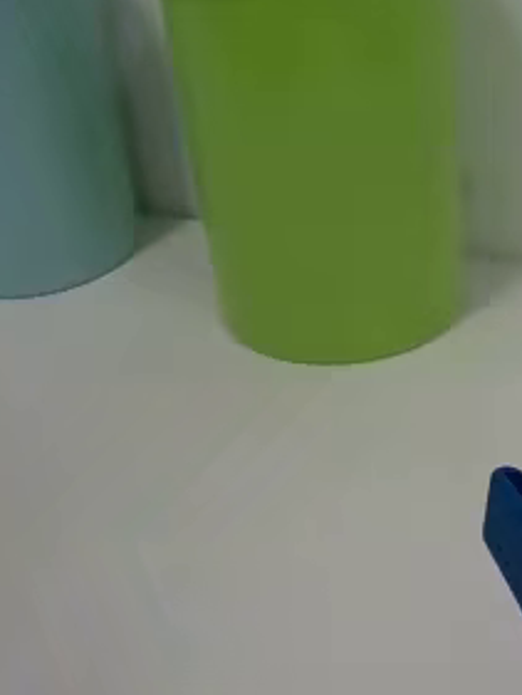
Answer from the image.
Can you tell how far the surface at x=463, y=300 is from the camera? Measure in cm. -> Somewhere near 59.3 cm.
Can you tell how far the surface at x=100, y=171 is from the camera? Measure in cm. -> Somewhere near 65.4 cm.
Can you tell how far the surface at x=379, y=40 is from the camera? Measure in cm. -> Somewhere near 44.6 cm.
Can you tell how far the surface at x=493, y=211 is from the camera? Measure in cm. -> Somewhere near 61.4 cm.
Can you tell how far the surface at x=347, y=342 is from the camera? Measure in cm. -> Somewhere near 54.6 cm.
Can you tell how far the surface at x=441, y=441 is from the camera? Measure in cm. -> Somewhere near 49.4 cm.
